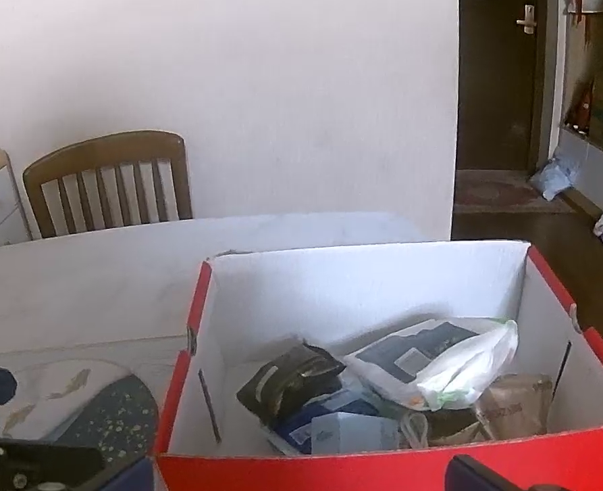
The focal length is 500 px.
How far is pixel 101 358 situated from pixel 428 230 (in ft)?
3.675

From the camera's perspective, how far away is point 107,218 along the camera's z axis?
1.279 m

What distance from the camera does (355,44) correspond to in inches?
46.34

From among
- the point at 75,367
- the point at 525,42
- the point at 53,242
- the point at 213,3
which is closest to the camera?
the point at 75,367

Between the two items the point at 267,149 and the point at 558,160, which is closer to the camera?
the point at 267,149

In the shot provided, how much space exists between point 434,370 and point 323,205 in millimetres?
1102

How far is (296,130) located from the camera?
1.267 m

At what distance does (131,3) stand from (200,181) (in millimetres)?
512

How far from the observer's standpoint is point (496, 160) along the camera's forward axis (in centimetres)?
280.8

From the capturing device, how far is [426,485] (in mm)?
218

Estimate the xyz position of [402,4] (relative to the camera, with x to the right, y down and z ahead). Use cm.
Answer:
(24.0, -60.9, 113.3)

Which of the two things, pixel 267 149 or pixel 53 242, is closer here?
pixel 53 242

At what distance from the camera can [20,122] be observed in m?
1.199

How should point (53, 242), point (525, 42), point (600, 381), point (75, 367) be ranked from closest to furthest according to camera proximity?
point (600, 381), point (75, 367), point (53, 242), point (525, 42)

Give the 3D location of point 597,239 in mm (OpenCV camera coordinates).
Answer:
(1408, -92, 2124)

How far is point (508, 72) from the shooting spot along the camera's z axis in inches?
101.10

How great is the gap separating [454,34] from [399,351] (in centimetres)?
110.3

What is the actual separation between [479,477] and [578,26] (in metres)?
2.929

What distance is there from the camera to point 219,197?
1.329 m

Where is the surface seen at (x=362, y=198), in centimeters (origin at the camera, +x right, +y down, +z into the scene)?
(16.5, -13.0, 135.8)

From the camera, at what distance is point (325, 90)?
4.019 feet

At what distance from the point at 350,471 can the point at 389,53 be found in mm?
1160

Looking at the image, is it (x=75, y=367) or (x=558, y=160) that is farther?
(x=558, y=160)
